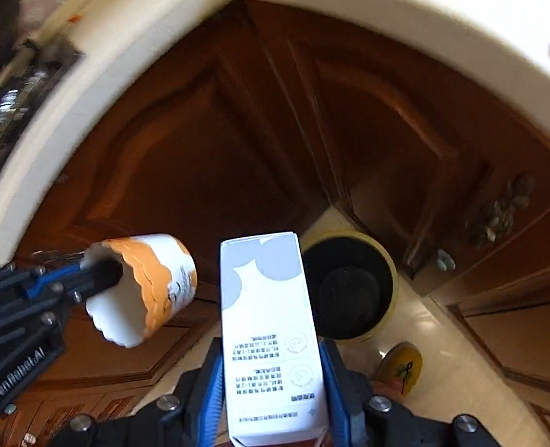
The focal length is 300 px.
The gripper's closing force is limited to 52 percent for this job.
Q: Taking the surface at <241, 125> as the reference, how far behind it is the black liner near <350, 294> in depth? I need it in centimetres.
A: About 34.4 cm
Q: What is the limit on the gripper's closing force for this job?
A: The closing force is limited to 52 percent.
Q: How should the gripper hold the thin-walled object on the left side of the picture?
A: Grip it lightly so that its thin walls don't get crushed.
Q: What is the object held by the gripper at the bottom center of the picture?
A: It is a tall white box with printed text on it.
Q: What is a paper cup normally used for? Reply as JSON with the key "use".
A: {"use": "holding drinks"}
